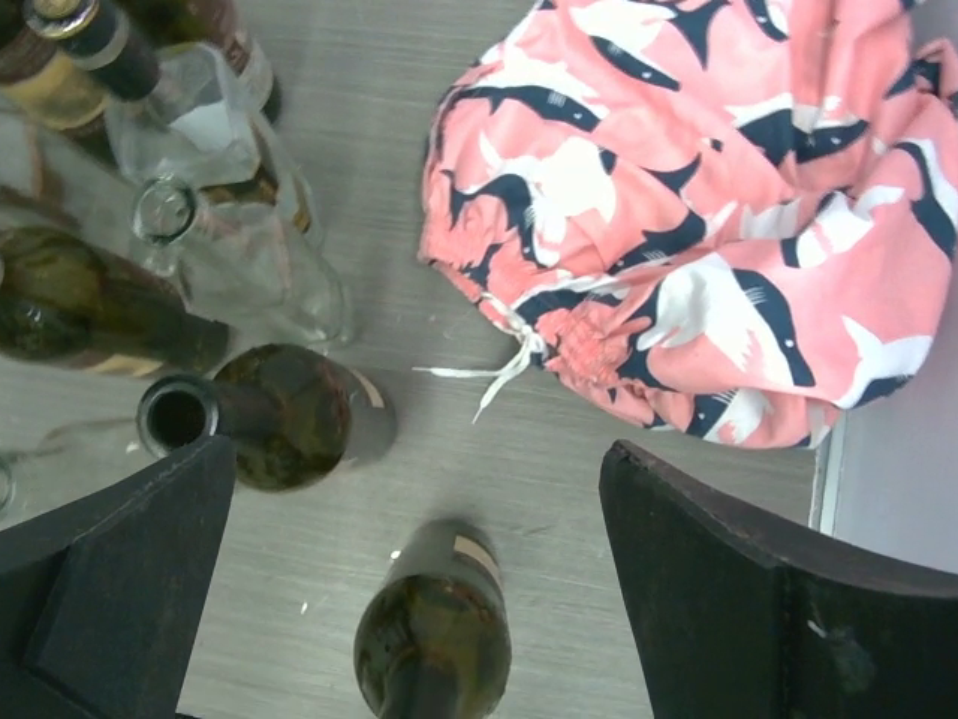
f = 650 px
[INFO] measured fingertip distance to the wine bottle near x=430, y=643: 0.163 m
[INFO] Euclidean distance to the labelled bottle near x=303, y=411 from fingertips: 0.157 m
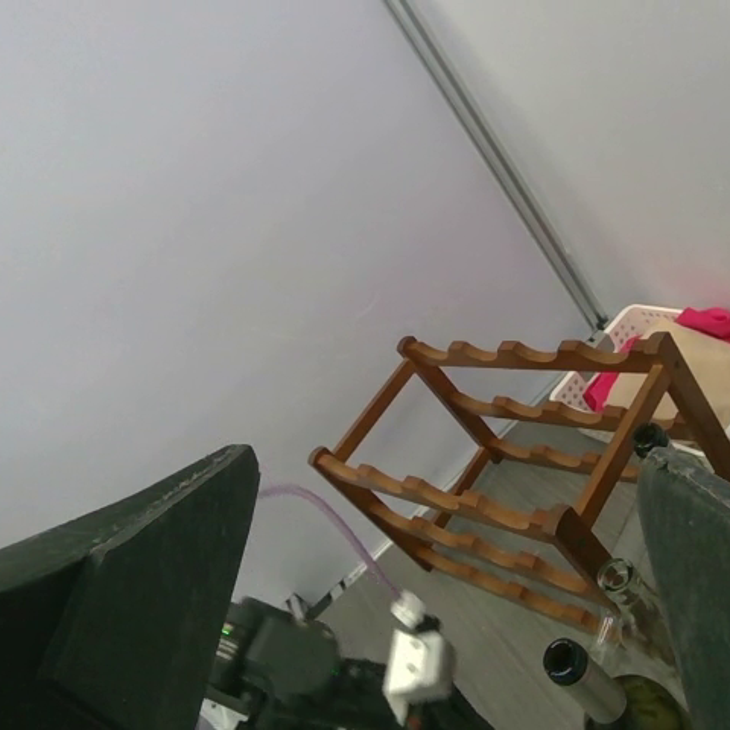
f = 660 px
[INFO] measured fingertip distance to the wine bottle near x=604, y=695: 0.358 m
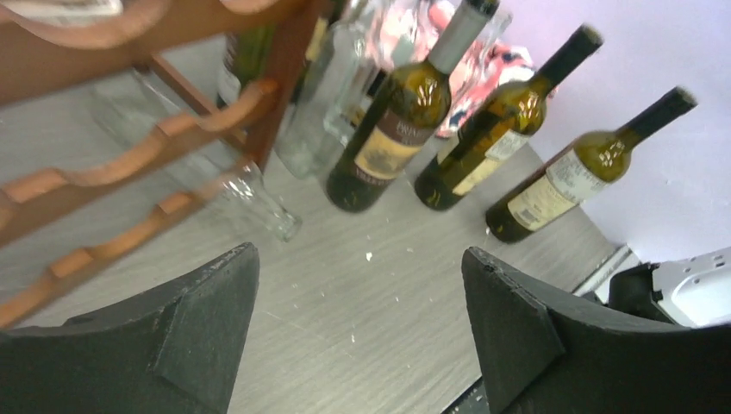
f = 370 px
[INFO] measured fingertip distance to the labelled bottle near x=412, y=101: 0.242 m
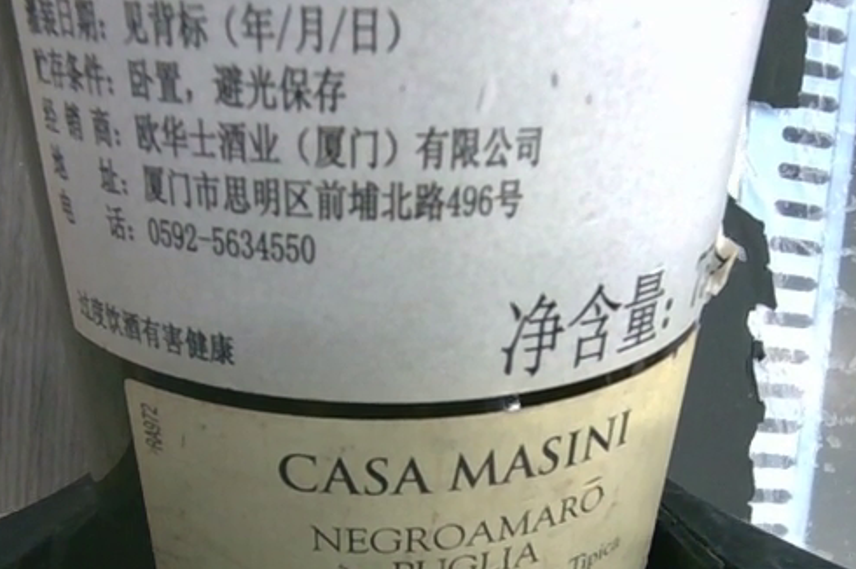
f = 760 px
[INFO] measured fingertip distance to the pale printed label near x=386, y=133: 0.100 m
